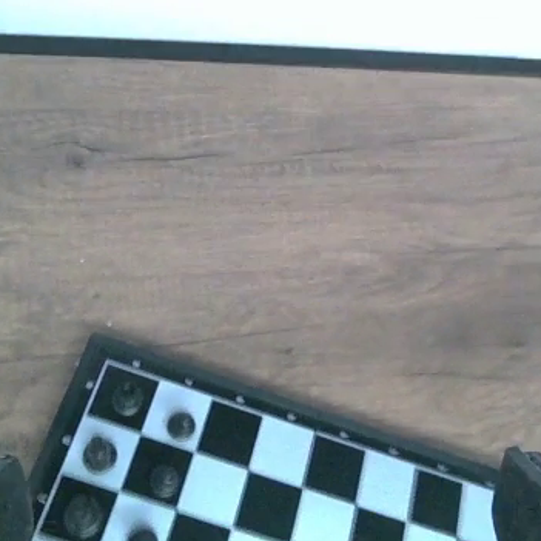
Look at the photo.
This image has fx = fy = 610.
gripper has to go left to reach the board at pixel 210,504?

Yep.

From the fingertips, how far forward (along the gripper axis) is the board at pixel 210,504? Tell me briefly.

17.0 centimeters in the pointing direction.

